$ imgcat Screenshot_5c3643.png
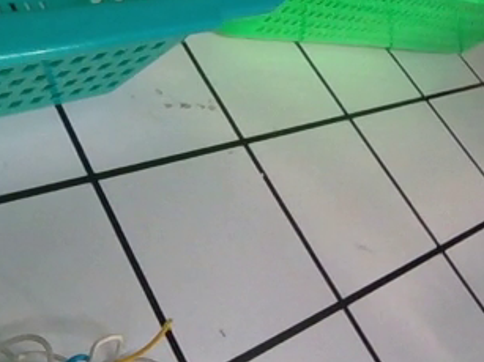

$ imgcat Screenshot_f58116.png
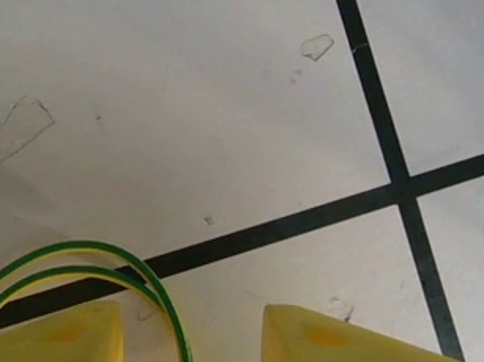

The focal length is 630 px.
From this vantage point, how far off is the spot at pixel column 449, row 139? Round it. The depth is 12 cm.
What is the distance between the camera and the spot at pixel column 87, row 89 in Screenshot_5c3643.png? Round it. Somewhere near 28 cm.
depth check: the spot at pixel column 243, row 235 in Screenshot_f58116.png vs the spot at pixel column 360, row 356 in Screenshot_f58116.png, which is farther The farther one is the spot at pixel column 243, row 235 in Screenshot_f58116.png.
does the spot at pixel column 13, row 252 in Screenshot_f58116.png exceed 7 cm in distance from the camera Yes.
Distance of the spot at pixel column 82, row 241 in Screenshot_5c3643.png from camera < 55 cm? Yes.
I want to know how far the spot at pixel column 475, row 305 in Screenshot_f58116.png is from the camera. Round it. About 12 cm.
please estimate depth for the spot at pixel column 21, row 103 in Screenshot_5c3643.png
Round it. The spot at pixel column 21, row 103 in Screenshot_5c3643.png sits about 26 cm away.
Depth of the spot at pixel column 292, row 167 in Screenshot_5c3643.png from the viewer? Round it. Estimated at 37 cm.
